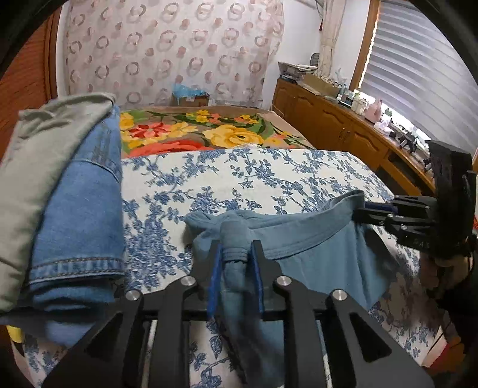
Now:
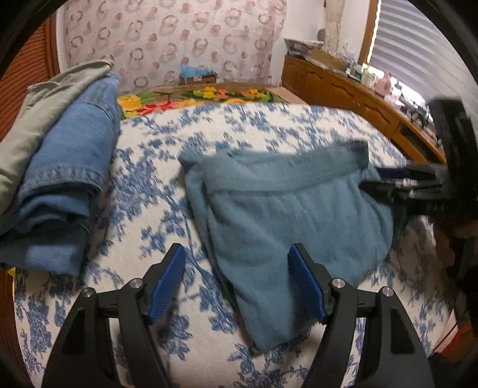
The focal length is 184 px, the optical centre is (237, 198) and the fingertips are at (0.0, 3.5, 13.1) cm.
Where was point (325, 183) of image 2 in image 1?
[325, 242]
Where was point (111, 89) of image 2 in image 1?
[115, 138]
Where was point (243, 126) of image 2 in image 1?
[250, 180]
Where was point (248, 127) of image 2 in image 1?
[255, 182]
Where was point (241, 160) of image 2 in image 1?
[252, 225]
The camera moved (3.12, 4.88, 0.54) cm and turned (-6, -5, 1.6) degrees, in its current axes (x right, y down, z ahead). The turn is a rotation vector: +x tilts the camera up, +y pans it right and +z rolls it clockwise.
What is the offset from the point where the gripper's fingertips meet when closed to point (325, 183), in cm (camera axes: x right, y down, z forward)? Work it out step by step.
Match in image 1: (325, 242)
Lens distortion: too large to triangulate
Estimated depth ≈ 15.4 cm
Right of the camera ≈ 8.0 cm
Down from the camera ≈ -1.4 cm
Offset = (right, down, depth) - fingertips = (8.0, -1.4, 15.4) - (0.0, 3.5, 13.1) = (8.0, -4.9, 2.3) cm
Is that point where the fingertips would close? no
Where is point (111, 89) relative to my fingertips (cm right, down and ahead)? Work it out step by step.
Match in image 1: (115, 138)
Lens distortion: too large to triangulate
Estimated depth ≈ 13.6 cm
Right of the camera ≈ -13.4 cm
Down from the camera ≈ -11.7 cm
Offset = (right, down, depth) - fingertips = (-13.4, -11.7, 13.6) - (0.0, 3.5, 13.1) = (-13.4, -15.2, 0.5) cm
Is that point where the fingertips would close? no
